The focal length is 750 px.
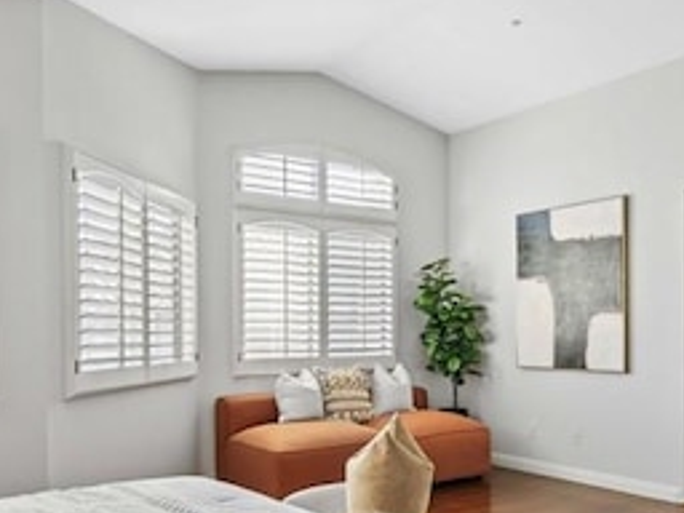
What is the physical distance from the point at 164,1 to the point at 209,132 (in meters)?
1.40

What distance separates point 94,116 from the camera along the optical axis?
437 cm

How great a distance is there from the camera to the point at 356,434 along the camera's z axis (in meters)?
4.89

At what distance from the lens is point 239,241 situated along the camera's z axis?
5.70 metres

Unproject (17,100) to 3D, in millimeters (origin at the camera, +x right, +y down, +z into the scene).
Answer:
(-1609, -745, 3886)

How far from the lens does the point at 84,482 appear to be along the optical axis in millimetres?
3976

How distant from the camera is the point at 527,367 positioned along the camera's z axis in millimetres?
5975

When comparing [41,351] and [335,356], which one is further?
[335,356]

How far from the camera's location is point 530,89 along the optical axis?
588 centimetres

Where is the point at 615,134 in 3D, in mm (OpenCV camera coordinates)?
(1951, -828, 5471)

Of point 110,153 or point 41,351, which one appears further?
point 110,153

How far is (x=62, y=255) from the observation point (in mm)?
3964

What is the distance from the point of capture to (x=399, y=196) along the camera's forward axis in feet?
21.7

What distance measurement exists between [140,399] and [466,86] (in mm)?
3431

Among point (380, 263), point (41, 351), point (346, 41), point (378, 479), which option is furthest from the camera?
point (380, 263)

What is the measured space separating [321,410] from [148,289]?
158cm

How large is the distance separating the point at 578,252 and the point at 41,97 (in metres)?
3.78

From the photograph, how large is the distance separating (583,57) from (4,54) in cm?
362

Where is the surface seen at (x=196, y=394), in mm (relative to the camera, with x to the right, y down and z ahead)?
(-1047, 1011, 5308)

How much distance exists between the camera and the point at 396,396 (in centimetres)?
589

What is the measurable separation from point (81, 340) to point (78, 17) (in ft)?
5.77

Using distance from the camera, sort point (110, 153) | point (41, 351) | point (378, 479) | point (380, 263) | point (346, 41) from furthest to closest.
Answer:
point (380, 263)
point (346, 41)
point (110, 153)
point (41, 351)
point (378, 479)

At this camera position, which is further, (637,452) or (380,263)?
(380,263)
